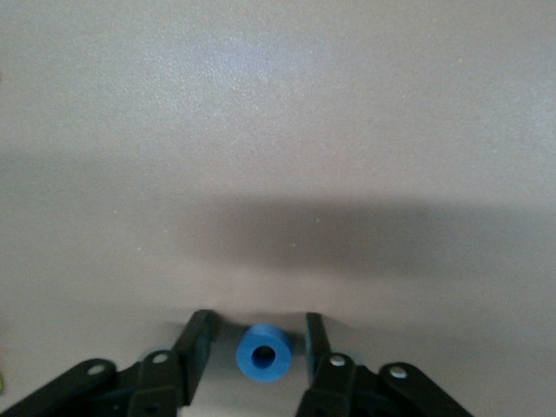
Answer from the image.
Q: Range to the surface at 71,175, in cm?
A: 15.0 cm
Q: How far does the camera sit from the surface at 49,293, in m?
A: 0.159 m
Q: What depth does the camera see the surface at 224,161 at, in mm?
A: 145 mm
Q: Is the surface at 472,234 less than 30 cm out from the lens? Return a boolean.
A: true
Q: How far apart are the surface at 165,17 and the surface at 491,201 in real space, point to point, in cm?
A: 15.7 cm
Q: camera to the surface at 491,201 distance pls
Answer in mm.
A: 142 mm
